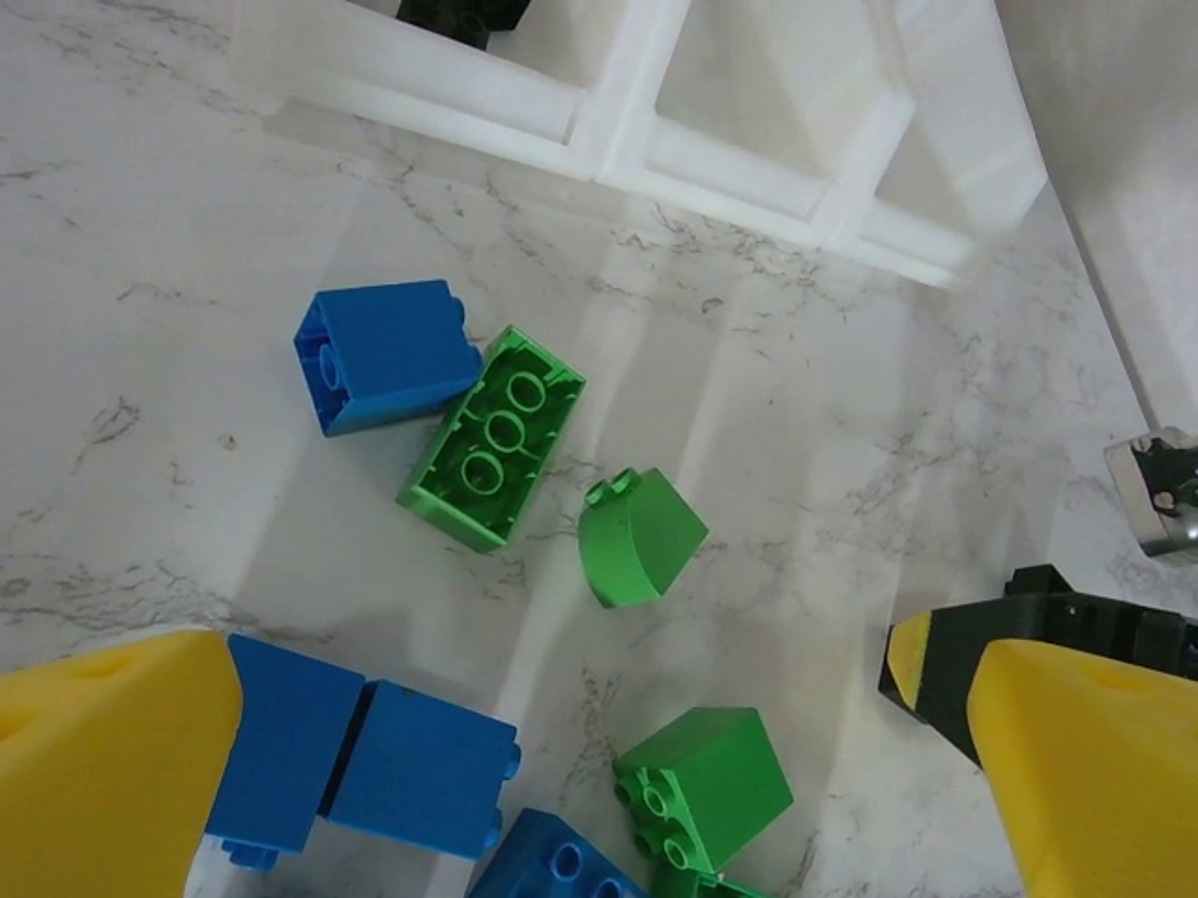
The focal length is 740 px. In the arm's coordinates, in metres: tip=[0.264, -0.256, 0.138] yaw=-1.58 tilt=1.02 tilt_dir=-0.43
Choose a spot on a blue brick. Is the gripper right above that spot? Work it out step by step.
Blue brick: at (296, 696)
Where the gripper would land: (378, 695)
Error right in the image ≈ -0.018 m
Error up in the image ≈ -0.001 m
Image right, in the arm's axes = (cos(yaw), sin(yaw)) = (cos(-1.58), sin(-1.58)) = (-0.009, -1.000)
Image up, in the arm's axes = (-sin(yaw), cos(yaw)) = (1.000, -0.009)
Move = error right * image right + error up * image up = -0.018 * (-0.009, -1.000) + (-0.001) * (1.000, -0.009) = (-0.001, 0.018) m
Goal = tip + move = (0.264, -0.256) + (-0.001, 0.018) = (0.263, -0.238) m
Distance to move = sqrt((-0.001)^2 + 0.018^2) = 0.018 m
Lined up (within 0.02 m)? 0.018 < 0.02, so yes
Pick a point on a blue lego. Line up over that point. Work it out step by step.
Blue lego: at (388, 356)
Where the gripper would land: (378, 695)
Error right in the image ≈ -0.008 m
Error up in the image ≈ 0.087 m
Image right, in the arm's axes = (cos(yaw), sin(yaw)) = (cos(-1.58), sin(-1.58)) = (-0.009, -1.000)
Image up, in the arm's axes = (-sin(yaw), cos(yaw)) = (1.000, -0.009)
Move = error right * image right + error up * image up = -0.008 * (-0.009, -1.000) + 0.087 * (1.000, -0.009) = (0.087, 0.007) m
Goal = tip + move = (0.264, -0.256) + (0.087, 0.007) = (0.351, -0.249) m
Distance to move = sqrt(0.087^2 + 0.007^2) = 0.087 m
Lined up before moving (within 0.02 m)? 0.087 >= 0.02, so no
